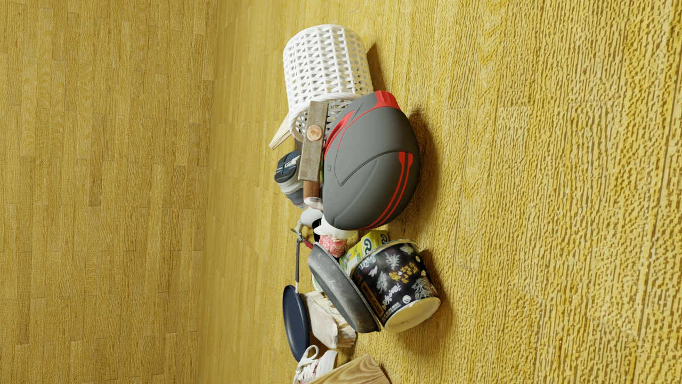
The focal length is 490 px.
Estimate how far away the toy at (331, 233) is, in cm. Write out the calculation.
Opposite edges: (304, 198), (349, 238)
Real size across the line of sight ≈ 13.0 cm
Size in pixels = √((349 − 304)² + (238 − 198)²) = 60 px
Depth = focal length × real size ÷ size in pixels = 490 × 13.0 ÷ 60 = 106.2 cm
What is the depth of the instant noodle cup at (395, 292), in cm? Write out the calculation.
Opposite edges: (376, 248), (419, 323)
Real size across the line of sight ≈ 14.8 cm
Size in pixels = √((419 − 376)² + (323 − 248)²) = 86 px
Depth = focal length × real size ÷ size in pixels = 490 × 14.8 ÷ 86 = 84.3 cm
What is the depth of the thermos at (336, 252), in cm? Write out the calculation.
Opposite edges: (322, 218), (323, 292)
Real size across the line of sight ≈ 17.3 cm
Size in pixels = √((323 − 322)² + (292 − 218)²) = 74 px
Depth = focal length × real size ÷ size in pixels = 490 × 17.3 ÷ 74 = 114.6 cm
